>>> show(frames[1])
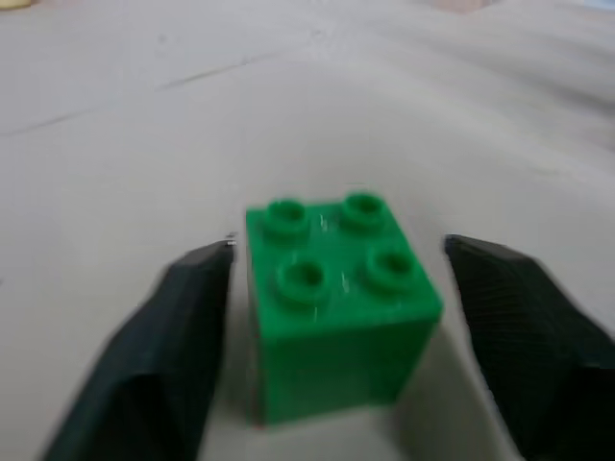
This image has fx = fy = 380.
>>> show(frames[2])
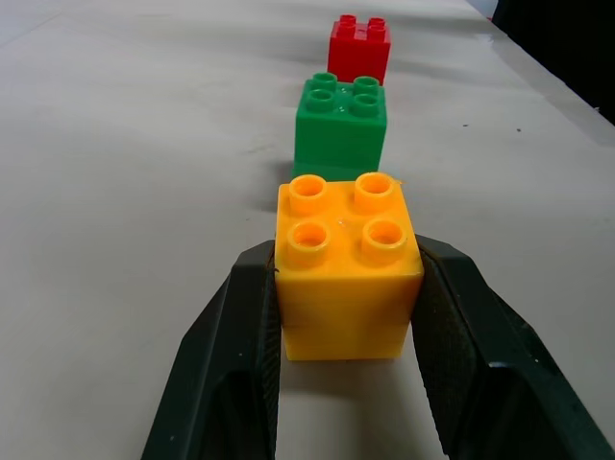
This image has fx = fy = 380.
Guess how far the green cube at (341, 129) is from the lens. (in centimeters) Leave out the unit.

12.6

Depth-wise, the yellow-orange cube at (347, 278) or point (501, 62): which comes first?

yellow-orange cube at (347, 278)

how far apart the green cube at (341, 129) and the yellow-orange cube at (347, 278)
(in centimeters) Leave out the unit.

6.5

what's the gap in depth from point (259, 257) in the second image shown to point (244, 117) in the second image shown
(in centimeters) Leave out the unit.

10.7

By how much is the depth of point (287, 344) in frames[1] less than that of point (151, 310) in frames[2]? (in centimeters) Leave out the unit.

3.6

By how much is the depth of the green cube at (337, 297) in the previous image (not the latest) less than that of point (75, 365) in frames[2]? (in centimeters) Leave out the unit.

2.1

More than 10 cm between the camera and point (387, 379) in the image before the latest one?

no

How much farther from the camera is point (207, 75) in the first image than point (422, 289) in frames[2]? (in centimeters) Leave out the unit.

14.7

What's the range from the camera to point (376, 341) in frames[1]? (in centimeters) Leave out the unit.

7.1

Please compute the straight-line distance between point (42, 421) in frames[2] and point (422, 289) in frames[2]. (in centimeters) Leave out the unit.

8.8

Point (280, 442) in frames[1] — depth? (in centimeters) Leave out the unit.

7.9

